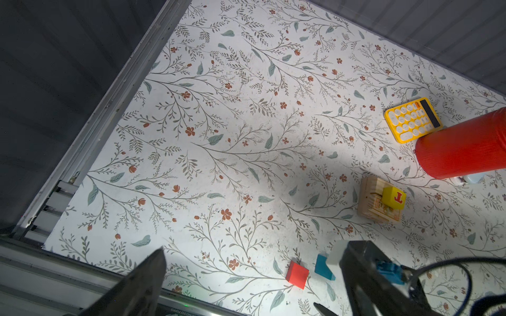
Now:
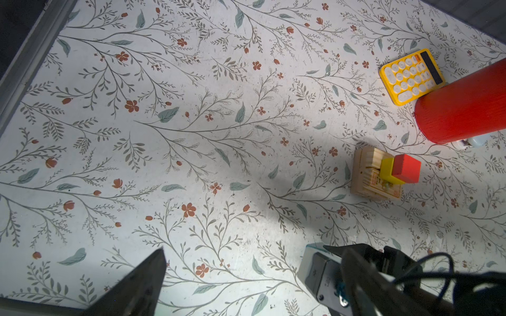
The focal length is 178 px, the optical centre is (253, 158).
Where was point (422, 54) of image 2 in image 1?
[421, 101]
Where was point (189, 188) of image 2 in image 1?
[228, 197]
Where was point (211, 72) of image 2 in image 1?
[248, 109]
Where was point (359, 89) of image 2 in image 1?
[366, 128]
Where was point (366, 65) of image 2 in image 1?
[373, 109]
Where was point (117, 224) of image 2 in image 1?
[173, 220]
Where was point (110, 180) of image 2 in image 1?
[171, 185]
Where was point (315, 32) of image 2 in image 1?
[330, 81]
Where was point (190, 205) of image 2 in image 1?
[227, 210]
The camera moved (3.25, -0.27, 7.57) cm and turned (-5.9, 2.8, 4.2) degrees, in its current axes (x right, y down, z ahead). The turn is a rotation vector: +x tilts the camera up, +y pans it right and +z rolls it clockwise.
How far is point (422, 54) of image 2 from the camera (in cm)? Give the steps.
In image 1: (421, 101)
Lens distortion: small, but non-square pixels can throw off triangulation
Depth ~ 38.6 cm
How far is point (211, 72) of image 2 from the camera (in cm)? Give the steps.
In image 1: (248, 109)
Lens distortion: small, but non-square pixels can throw off triangulation
Depth ~ 29.4 cm
